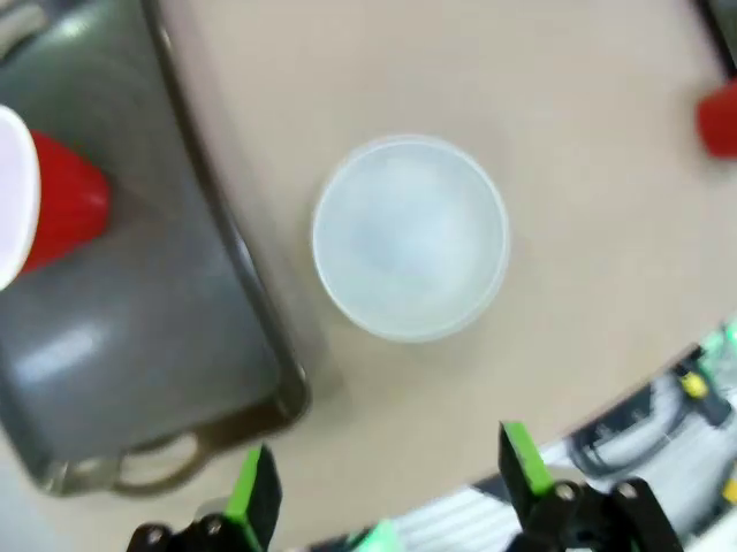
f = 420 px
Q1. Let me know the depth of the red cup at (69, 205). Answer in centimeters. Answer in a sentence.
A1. Looking through the camera, the red cup at (69, 205) is about 18.6cm away.

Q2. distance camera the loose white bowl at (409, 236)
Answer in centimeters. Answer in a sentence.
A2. The z-distance from the camera to the loose white bowl at (409, 236) is 25.6cm.

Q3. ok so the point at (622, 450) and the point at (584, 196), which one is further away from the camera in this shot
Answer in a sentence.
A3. Depth comparison of the point at (622, 450) and the point at (584, 196): the farther is the point at (622, 450).

